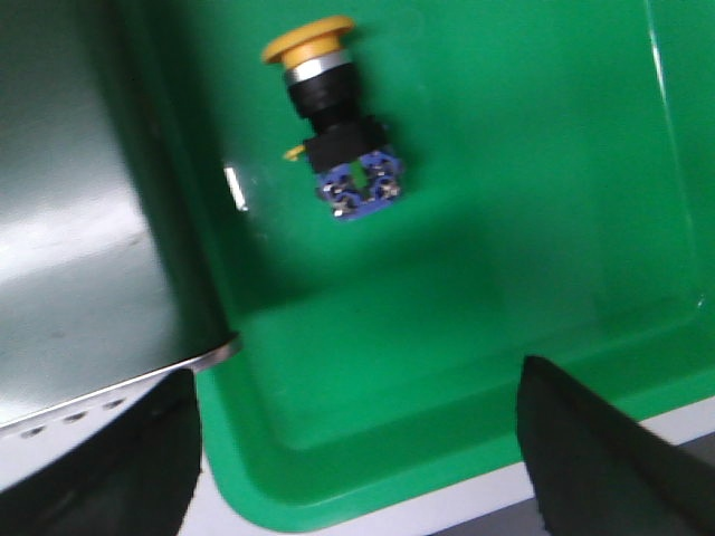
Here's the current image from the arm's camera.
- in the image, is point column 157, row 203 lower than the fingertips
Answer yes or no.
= no
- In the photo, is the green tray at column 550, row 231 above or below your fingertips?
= above
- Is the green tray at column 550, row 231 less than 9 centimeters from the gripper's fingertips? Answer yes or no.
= no
